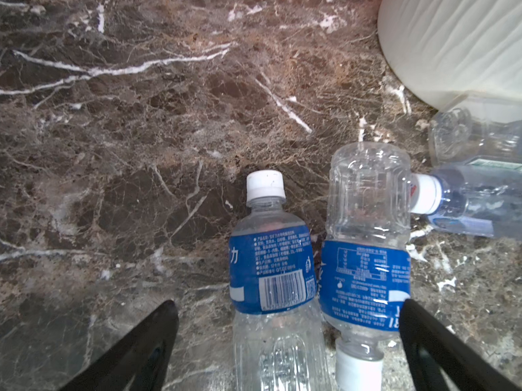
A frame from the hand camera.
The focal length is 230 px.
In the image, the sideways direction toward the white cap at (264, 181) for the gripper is left.
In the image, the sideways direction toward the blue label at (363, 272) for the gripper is right.
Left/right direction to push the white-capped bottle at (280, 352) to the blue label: right.
